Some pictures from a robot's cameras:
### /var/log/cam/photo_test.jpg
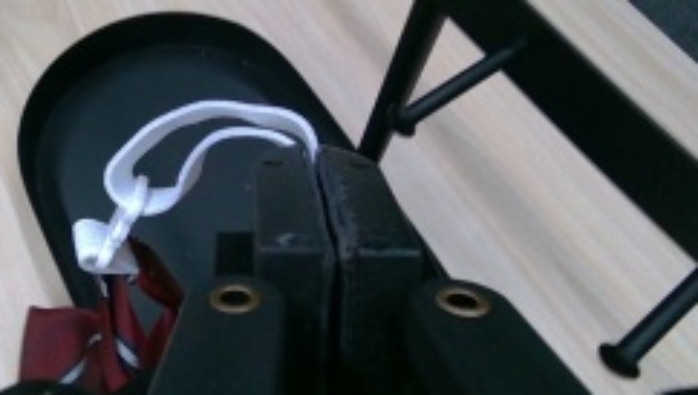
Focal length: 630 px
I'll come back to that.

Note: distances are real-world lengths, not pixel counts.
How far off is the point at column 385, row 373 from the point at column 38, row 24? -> 36.2 cm
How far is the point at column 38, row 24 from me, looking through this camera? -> 35.7 cm
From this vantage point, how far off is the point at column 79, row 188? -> 31.6 cm
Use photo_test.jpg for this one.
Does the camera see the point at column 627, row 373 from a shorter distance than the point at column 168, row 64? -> yes
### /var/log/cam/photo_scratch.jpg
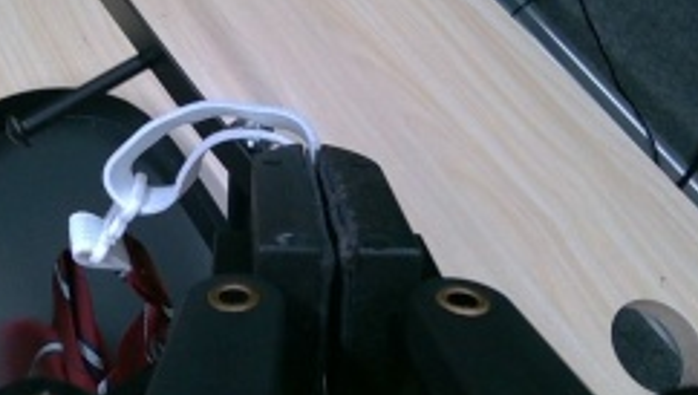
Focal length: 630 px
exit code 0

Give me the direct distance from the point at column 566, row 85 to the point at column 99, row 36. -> 30.3 cm
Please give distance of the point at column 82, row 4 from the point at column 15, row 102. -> 9.8 cm
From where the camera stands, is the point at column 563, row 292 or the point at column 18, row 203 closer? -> the point at column 18, row 203
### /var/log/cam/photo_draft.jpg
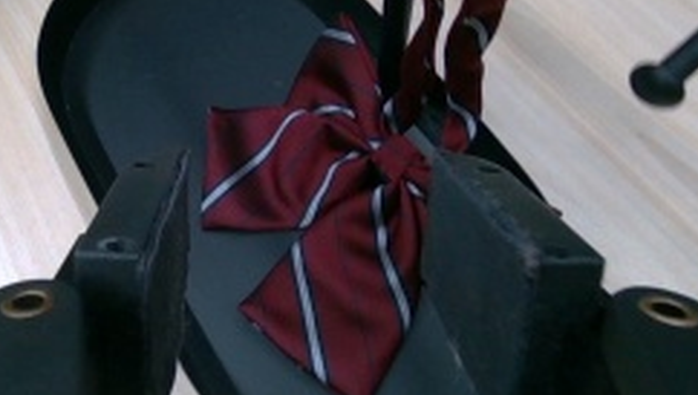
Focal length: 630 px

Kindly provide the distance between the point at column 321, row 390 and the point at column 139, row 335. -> 19.5 cm
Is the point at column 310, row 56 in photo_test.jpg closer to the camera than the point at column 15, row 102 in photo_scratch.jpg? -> no
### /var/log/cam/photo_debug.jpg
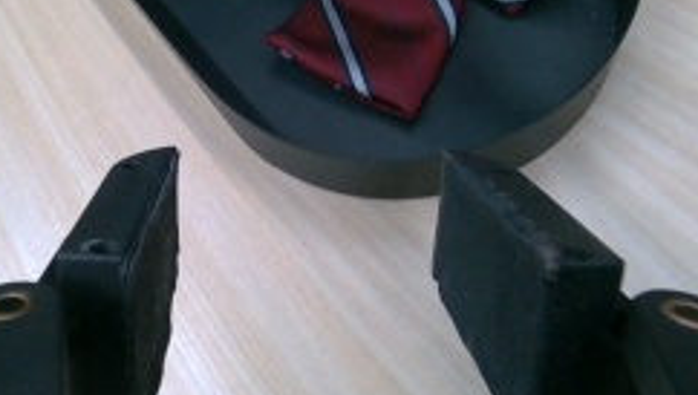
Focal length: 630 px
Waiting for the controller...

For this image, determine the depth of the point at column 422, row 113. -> 22.2 cm
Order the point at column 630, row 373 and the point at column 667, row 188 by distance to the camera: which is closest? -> the point at column 630, row 373
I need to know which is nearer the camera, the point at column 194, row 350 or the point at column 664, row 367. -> the point at column 664, row 367
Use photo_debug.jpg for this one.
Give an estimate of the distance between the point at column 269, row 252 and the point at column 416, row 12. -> 10.0 cm
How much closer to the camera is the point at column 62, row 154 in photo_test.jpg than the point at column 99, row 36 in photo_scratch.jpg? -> 5.1 cm
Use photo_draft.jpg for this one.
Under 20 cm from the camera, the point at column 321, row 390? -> no
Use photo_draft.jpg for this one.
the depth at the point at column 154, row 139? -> 29.9 cm
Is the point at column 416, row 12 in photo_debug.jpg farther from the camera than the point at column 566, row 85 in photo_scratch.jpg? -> no
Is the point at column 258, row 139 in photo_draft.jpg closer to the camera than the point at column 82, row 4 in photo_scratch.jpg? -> yes
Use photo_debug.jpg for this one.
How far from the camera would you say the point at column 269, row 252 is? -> 21.0 cm
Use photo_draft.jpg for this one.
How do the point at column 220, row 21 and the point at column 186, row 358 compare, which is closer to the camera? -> the point at column 186, row 358
